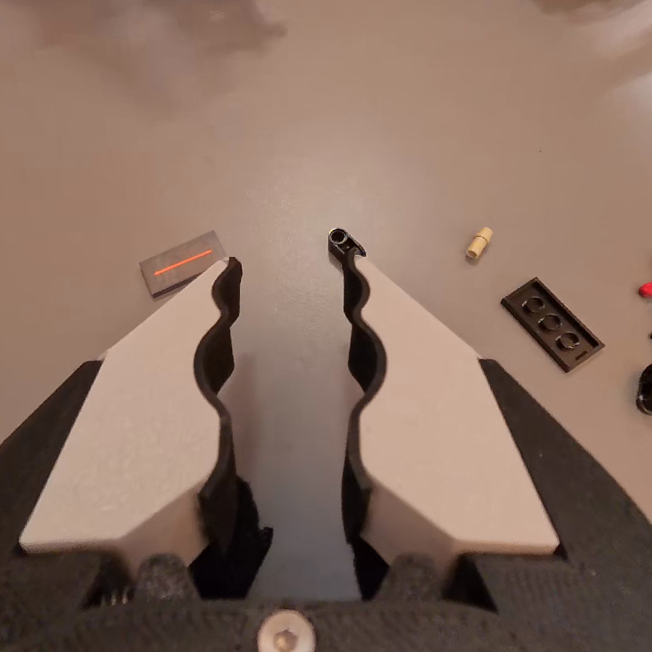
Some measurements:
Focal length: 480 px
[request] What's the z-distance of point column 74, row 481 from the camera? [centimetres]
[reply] It's roughly 6.8 cm from the lens.
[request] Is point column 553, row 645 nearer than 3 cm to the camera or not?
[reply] no
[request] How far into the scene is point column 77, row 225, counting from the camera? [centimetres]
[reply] About 19.4 cm from the camera.
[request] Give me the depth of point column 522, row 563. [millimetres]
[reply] The camera is 64 mm from point column 522, row 563.
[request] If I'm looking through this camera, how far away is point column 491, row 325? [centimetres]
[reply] It's roughly 17.7 cm from the lens.
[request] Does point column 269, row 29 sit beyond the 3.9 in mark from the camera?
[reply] yes
